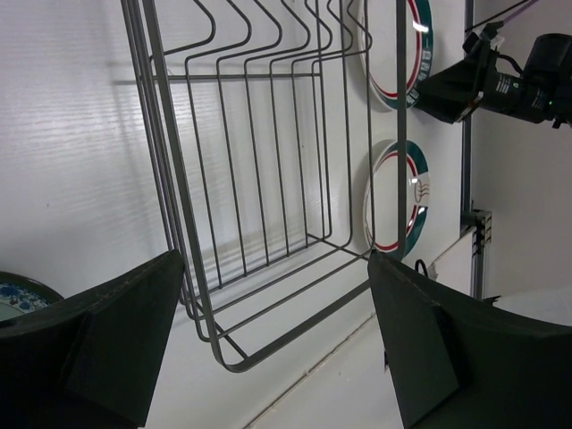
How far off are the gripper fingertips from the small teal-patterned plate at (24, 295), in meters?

About 0.202 meters

